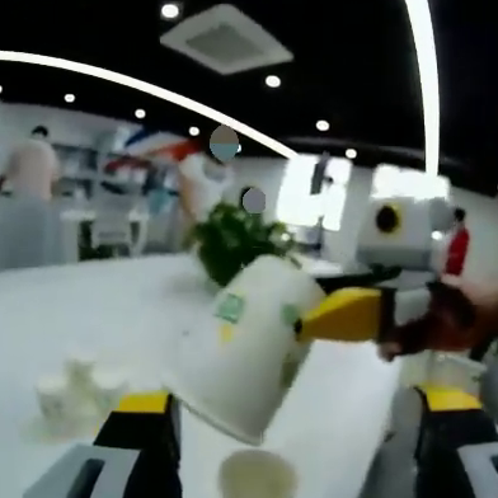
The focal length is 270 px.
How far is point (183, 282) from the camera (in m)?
0.978
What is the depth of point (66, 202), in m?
3.341
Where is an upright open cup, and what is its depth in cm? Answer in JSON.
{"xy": [257, 483], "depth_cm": 19.4}
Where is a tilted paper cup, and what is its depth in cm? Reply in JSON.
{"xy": [240, 360], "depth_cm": 11.0}
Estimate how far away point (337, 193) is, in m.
5.523
